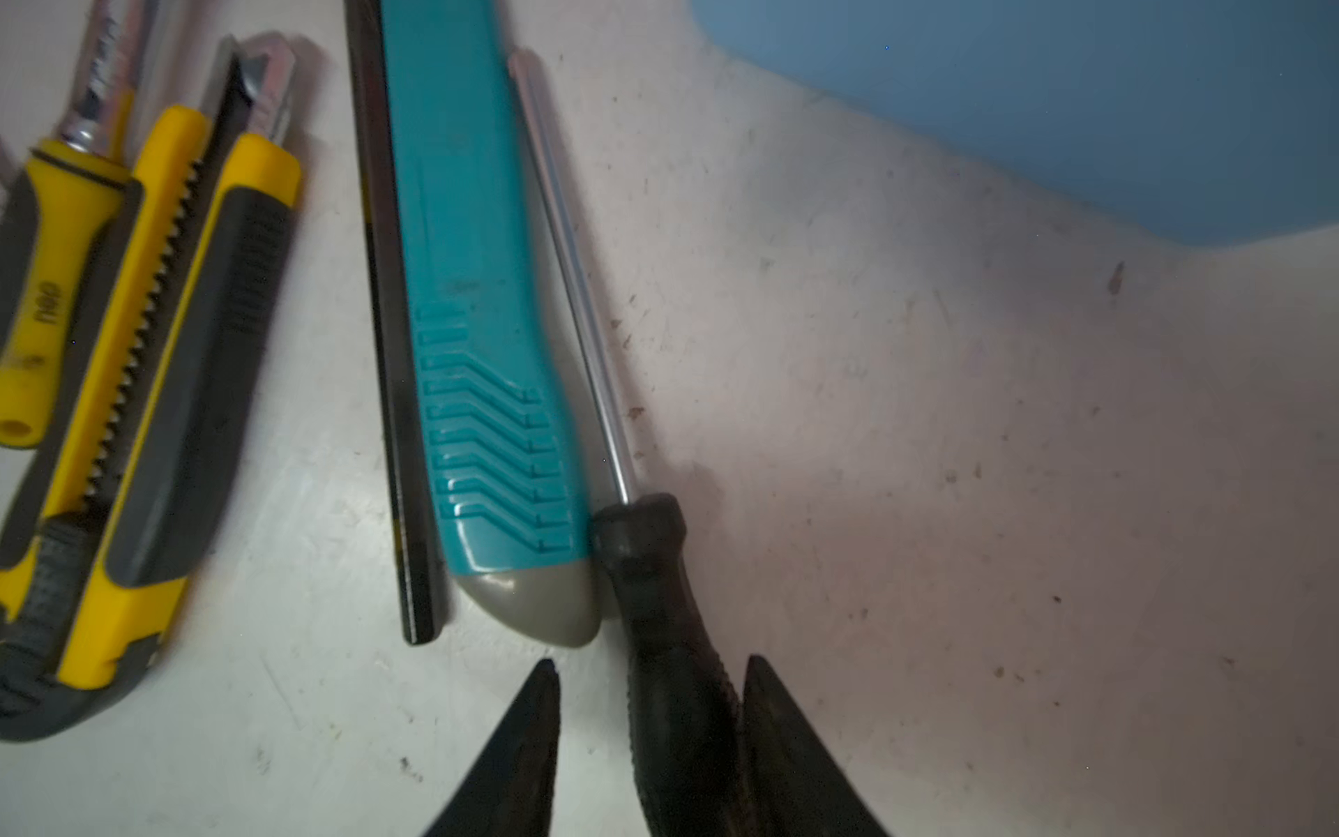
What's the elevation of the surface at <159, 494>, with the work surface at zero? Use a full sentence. The surface at <159, 494> is 1.6cm above the work surface.
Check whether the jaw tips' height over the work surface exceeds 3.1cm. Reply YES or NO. NO
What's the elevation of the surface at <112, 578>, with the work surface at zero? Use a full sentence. Relative to the work surface, the height of the surface at <112, 578> is 1.7cm.
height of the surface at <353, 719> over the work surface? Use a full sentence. The surface at <353, 719> is 0.0cm above the work surface.
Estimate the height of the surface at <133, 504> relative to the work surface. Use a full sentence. Relative to the work surface, the height of the surface at <133, 504> is 1.6cm.
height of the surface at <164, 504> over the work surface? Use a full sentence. The surface at <164, 504> is 1.5cm above the work surface.
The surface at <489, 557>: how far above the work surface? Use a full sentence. The surface at <489, 557> is 1.5cm above the work surface.
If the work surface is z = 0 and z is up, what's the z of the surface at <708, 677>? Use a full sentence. The surface at <708, 677> is 2.0cm above the work surface.
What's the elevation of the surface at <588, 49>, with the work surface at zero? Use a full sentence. Measured up from the work surface, the surface at <588, 49> is at 0.0cm.
